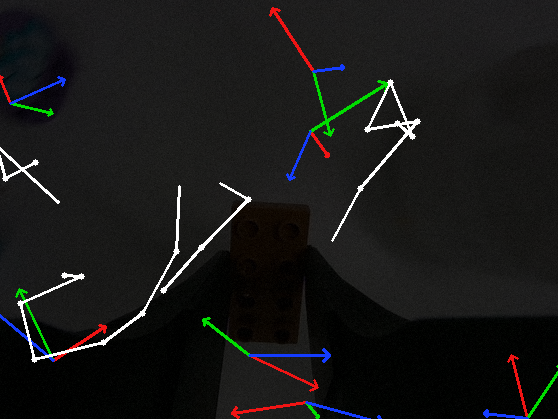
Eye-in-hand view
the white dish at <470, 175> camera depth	0.210 metres
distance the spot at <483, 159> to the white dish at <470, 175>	0.014 metres
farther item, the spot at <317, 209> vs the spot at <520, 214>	the spot at <317, 209>
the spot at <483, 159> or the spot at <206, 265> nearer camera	the spot at <206, 265>
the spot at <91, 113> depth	0.243 metres
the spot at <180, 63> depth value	0.258 metres
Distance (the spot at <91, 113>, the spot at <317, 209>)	0.181 metres
